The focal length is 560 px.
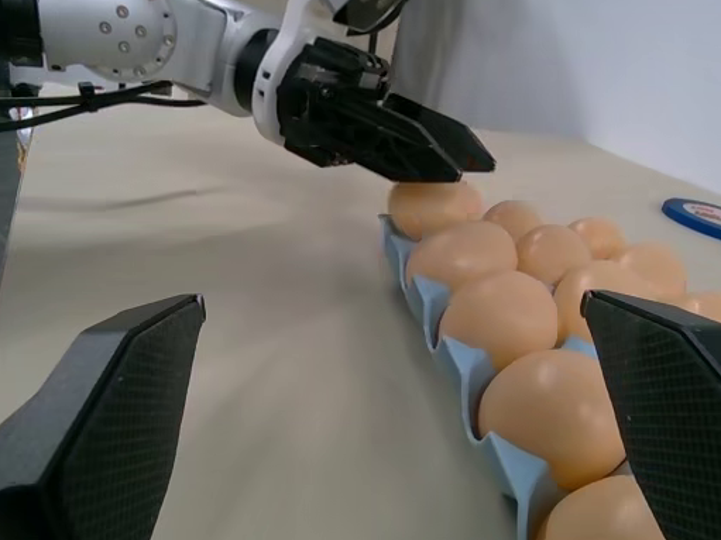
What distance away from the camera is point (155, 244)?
0.298m

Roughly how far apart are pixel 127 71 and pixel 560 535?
0.282m

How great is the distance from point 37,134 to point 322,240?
255mm

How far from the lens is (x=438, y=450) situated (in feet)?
0.612

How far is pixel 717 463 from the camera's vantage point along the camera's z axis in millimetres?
66

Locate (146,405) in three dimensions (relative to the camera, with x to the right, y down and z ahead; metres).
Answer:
(-0.029, 0.019, 0.076)

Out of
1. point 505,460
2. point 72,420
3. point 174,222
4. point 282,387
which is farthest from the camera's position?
point 174,222

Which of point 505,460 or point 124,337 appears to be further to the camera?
point 505,460

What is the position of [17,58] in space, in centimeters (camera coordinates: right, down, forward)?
(-16.5, -10.2, 26.9)

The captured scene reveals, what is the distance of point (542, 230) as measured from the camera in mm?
263

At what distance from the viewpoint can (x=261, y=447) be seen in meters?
0.175

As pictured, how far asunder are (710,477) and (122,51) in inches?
11.71

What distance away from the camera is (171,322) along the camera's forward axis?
89mm

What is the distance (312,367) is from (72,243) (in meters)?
0.151

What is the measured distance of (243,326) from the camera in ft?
0.780

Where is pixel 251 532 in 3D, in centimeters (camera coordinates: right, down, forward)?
(-2.9, 7.0, 14.6)

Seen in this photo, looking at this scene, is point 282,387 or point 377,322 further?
point 377,322

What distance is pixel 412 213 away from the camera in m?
0.275

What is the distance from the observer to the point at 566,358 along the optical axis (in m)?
0.169

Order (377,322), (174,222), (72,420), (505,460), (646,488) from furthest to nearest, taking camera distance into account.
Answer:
(174,222), (377,322), (505,460), (646,488), (72,420)

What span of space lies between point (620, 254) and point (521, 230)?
52 millimetres

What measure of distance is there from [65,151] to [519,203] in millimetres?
322

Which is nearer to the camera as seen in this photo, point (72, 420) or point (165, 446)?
point (72, 420)
